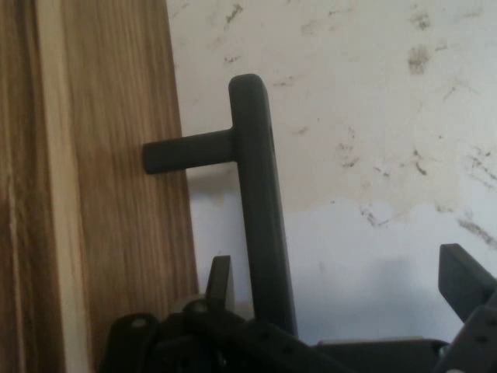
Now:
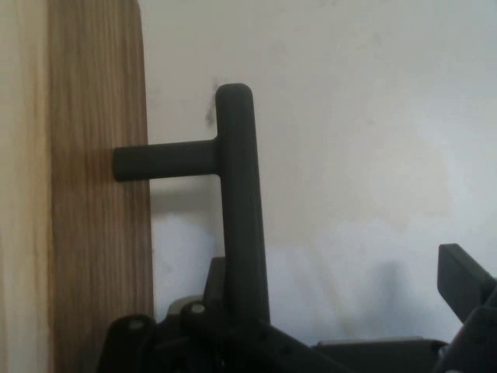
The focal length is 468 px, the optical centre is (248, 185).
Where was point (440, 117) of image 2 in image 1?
out of view
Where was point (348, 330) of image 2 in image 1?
out of view
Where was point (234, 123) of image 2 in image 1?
moved
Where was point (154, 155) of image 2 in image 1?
moved
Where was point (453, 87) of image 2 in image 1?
out of view
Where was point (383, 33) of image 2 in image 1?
out of view
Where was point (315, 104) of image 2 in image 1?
out of view
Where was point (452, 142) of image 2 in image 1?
out of view
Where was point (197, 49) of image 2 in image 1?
out of view
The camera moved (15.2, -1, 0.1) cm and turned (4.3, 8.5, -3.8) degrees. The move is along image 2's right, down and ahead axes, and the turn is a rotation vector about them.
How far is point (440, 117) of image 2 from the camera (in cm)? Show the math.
Match in image 1: out of view, so can't triangulate
Estimated depth ≈ 24.9 cm
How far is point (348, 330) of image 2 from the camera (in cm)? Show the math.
Match in image 1: out of view, so can't triangulate
Estimated depth ≈ 23.4 cm
